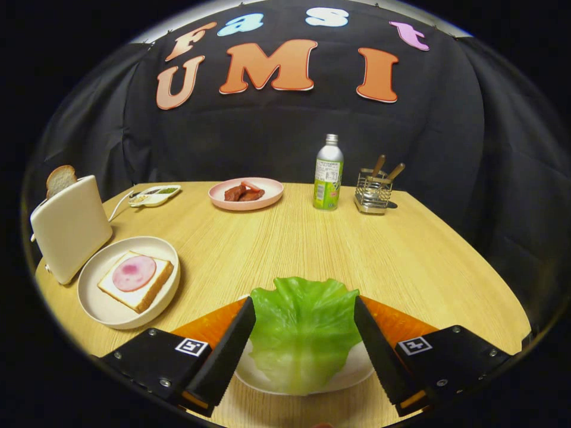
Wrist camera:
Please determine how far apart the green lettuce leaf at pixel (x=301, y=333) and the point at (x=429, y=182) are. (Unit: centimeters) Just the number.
80.2
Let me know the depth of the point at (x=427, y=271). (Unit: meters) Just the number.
0.245
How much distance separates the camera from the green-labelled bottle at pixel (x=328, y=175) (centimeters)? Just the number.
43.6
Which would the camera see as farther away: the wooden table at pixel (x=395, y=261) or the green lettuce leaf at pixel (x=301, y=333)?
wooden table
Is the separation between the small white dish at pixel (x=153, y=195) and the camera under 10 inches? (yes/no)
No
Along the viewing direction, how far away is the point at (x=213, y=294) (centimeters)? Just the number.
21.6
